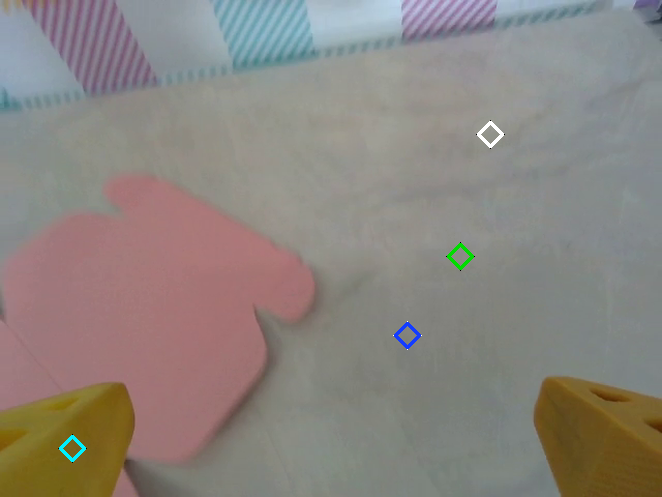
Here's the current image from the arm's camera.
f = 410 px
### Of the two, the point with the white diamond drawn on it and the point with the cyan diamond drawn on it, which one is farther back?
the point with the white diamond drawn on it

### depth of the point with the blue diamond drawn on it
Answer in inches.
8.5 inches

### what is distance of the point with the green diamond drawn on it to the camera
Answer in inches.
9.4 inches

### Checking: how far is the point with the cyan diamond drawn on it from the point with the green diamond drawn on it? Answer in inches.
8.2 inches

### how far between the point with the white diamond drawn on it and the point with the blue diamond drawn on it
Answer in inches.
6.6 inches

